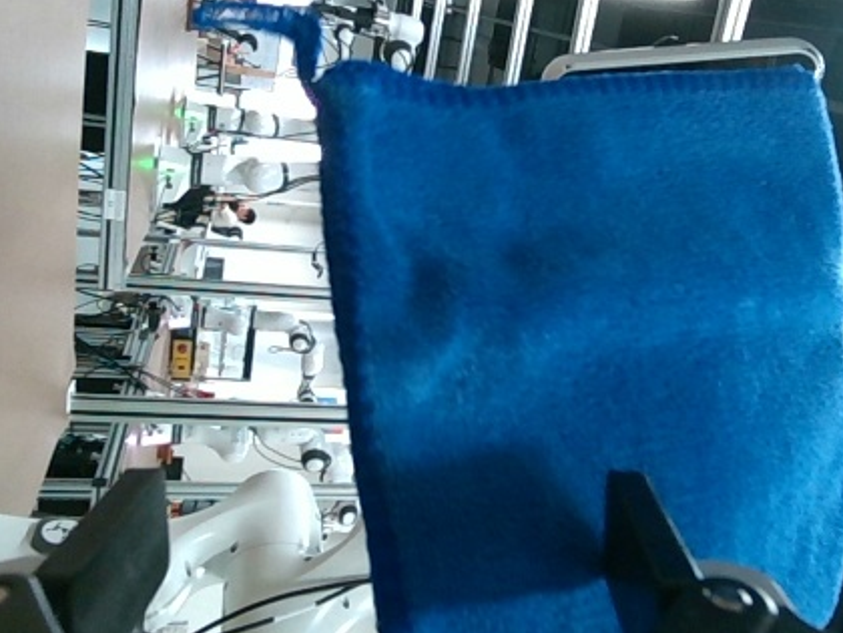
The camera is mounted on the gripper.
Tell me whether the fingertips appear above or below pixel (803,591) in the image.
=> In the image, the fingertips are above pixel (803,591).
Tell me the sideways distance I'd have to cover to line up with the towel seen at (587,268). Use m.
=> Probably 0.043 m to the right.
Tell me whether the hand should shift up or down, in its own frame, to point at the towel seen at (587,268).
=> The gripper should go up.
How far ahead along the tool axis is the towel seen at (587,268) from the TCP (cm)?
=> About 1.0 cm, forward only.
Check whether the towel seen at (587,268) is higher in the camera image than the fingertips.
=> Yes.
